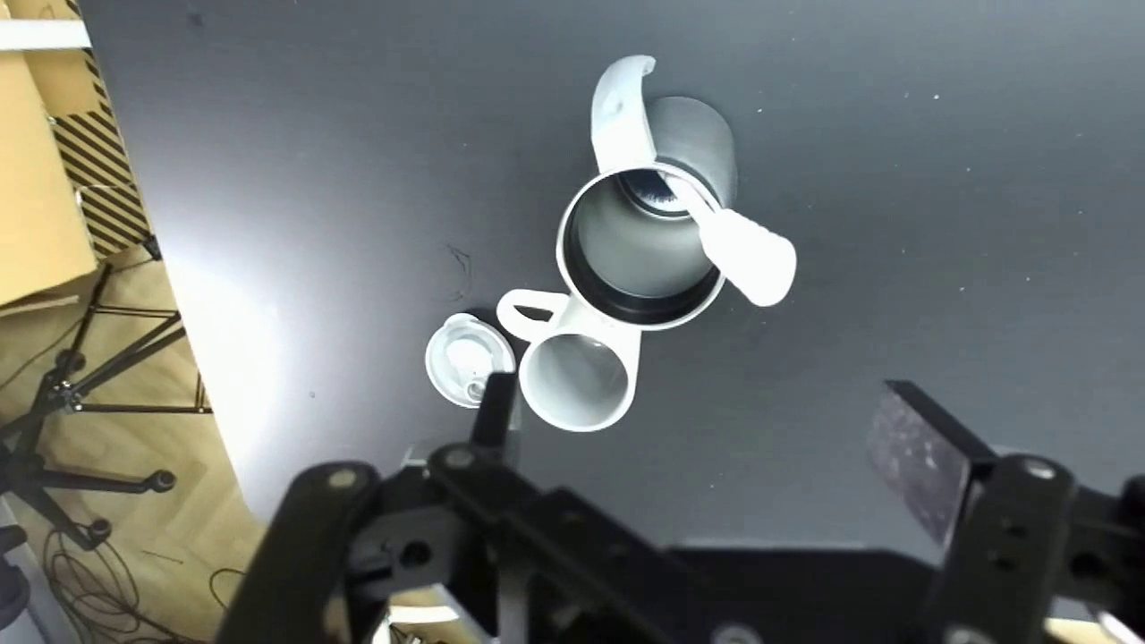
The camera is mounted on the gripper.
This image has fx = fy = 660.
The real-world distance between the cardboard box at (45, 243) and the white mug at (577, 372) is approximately 127.6cm.
